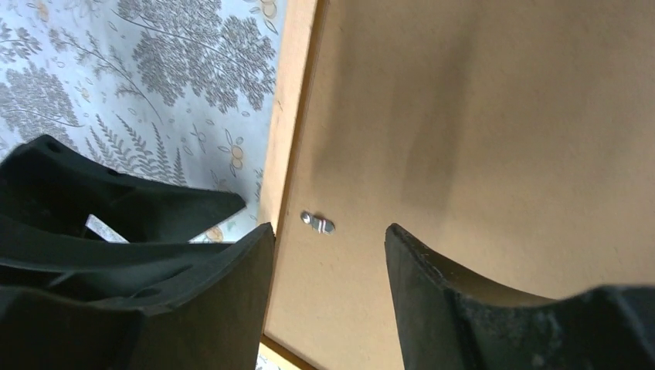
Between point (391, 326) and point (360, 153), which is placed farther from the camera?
point (391, 326)

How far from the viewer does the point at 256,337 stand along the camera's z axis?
4.50 inches

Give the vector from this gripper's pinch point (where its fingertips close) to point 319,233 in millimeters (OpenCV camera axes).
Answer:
(-6, 9, 50)

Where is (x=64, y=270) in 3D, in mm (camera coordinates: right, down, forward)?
(-110, 34, 136)

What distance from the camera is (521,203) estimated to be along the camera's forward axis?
141 mm

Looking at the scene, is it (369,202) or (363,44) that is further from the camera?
(369,202)

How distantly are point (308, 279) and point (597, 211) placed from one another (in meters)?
0.157

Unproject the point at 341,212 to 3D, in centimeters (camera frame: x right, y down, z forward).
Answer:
(0.6, 1.3, 18.7)

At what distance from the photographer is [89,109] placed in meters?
0.282

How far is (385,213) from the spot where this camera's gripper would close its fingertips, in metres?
0.039

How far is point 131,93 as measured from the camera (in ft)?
0.813

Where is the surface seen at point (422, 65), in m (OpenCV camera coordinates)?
(0.039, -0.052, 0.140)

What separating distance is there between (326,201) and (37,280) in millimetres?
135

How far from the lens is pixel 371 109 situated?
0.520 feet

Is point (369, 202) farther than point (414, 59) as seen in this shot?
Yes

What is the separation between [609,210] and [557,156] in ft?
0.093

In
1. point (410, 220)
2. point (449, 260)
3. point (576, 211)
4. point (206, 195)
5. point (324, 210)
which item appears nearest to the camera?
point (449, 260)

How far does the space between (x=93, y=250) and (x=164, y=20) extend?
0.476 ft

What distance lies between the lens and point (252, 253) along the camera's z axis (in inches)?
4.28

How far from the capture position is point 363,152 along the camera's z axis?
0.169 metres

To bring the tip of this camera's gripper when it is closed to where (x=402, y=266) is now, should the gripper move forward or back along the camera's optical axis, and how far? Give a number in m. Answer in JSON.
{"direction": "back", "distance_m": 0.038}

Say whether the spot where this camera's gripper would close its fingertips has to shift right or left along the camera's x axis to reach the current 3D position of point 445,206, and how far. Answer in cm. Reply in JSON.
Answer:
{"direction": "right", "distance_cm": 5.5}

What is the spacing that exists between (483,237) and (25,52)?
0.396 m

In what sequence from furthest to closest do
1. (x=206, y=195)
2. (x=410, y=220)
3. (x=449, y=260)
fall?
(x=206, y=195), (x=410, y=220), (x=449, y=260)

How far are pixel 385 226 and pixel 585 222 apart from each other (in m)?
0.086

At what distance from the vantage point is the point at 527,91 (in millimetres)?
126

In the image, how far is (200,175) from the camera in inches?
9.68
